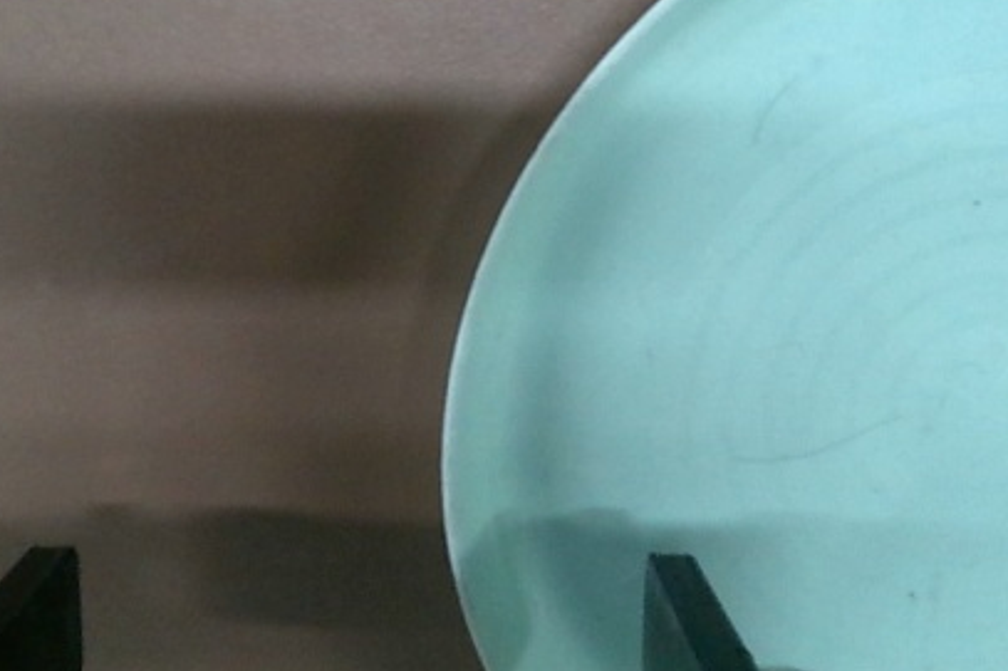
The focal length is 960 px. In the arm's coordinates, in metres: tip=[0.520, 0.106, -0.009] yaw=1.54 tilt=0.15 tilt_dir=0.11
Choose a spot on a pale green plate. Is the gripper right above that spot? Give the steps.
Pale green plate: pixel (840, 318)
Going straight down, the gripper lands at: (366, 570)
Offset right in the image ≈ 0.080 m
Offset up in the image ≈ 0.043 m
Image right, in the arm's axes = (cos(yaw), sin(yaw)) = (cos(1.54), sin(1.54)) = (0.031, 1.000)
Image up, in the arm's axes = (-sin(yaw), cos(yaw)) = (-1.000, 0.031)
Move = offset right × image right + offset up × image up = 0.080 × (0.031, 1.000) + 0.043 × (-1.000, 0.031) = (-0.041, 0.081) m
New position = tip + move = (0.520, 0.106) + (-0.041, 0.081) = (0.479, 0.187) m
Distance to move = √((-0.041)² + 0.081²) = 0.091 m
Lined up (within 0.02 m)? 0.091 ≥ 0.02, so no
